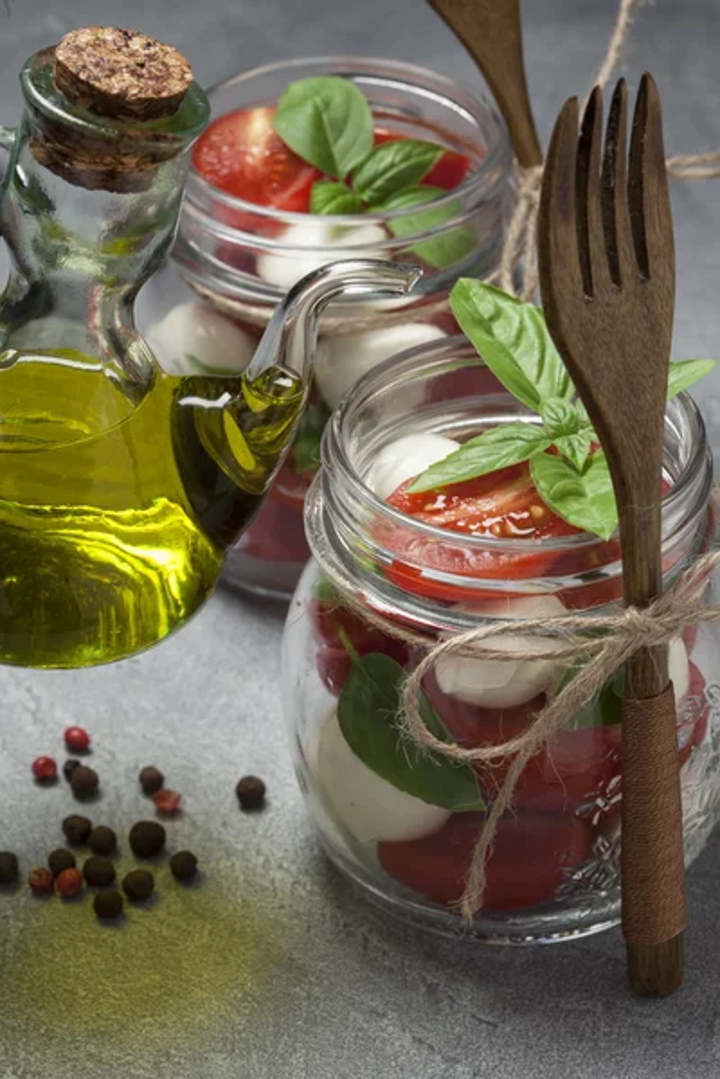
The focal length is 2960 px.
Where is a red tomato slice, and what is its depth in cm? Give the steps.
Location: (508, 864)
Endpoints: (384, 869), (589, 851)
Size in the image = √((589 - 384)² + (869 - 851)²) = 206 px
True size ≈ 4.0 cm
Distance from the camera = focal length × true size / size in the image = 2960 × 4.0 / 206 = 57.5 cm
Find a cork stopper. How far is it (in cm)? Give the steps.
Location: (121, 74)
Endpoints: (54, 58), (188, 89)
Size in the image = √((188 - 54)² + (89 - 58)²) = 138 px
True size ≈ 2.5 cm
Distance from the camera = focal length × true size / size in the image = 2960 × 2.5 / 138 = 53.6 cm
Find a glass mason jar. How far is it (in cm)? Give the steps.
Location: (296, 245)
Endpoints: (225, 579), (425, 72)
Size in the image = √((425 - 225)² + (579 - 72)²) = 545 px
True size ≈ 12.2 cm
Distance from the camera = focal length × true size / size in the image = 2960 × 12.2 / 545 = 66.3 cm
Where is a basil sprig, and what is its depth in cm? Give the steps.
Location: (368, 166)
Endpoints: (285, 90), (465, 256)
Size in the image = √((465 - 285)² + (256 - 90)²) = 245 px
True size ≈ 5.6 cm
Distance from the camera = focal length × true size / size in the image = 2960 × 5.6 / 245 = 67.7 cm
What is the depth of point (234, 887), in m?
0.617
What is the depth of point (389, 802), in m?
0.572
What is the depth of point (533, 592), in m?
0.545
